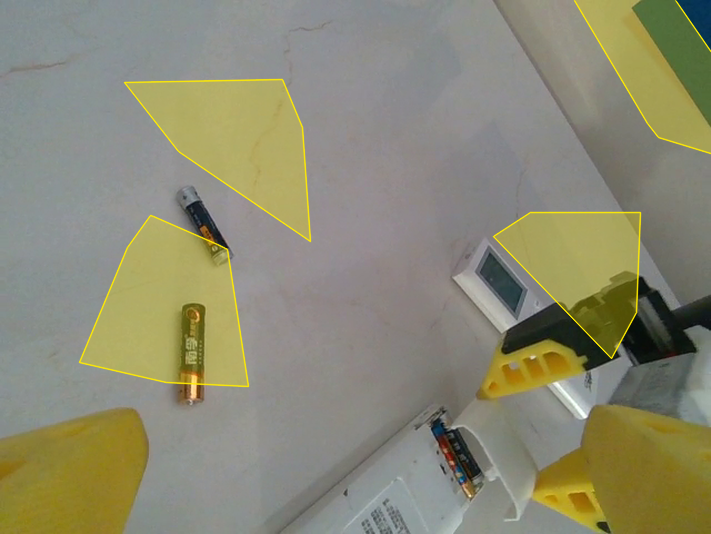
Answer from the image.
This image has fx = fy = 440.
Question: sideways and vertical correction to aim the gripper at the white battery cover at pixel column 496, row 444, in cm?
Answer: Right 6.8cm / down 10.1cm

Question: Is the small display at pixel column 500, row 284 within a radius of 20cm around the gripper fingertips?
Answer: No

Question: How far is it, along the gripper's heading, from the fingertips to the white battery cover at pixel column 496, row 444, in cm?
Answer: 8.8cm

